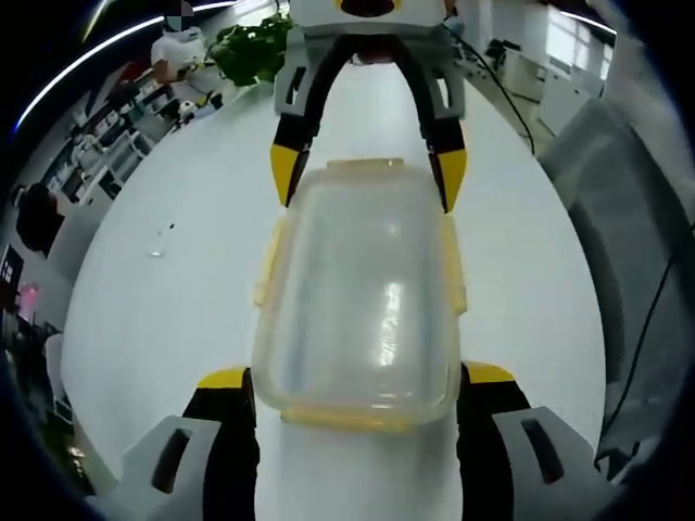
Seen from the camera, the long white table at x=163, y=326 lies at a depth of 204 mm.
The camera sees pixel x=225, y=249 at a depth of 245 mm.
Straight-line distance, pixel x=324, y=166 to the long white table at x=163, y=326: 297 mm.
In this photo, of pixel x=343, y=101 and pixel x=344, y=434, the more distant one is pixel x=343, y=101.
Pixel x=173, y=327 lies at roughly 202 mm from the camera.
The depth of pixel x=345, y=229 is 204 mm.
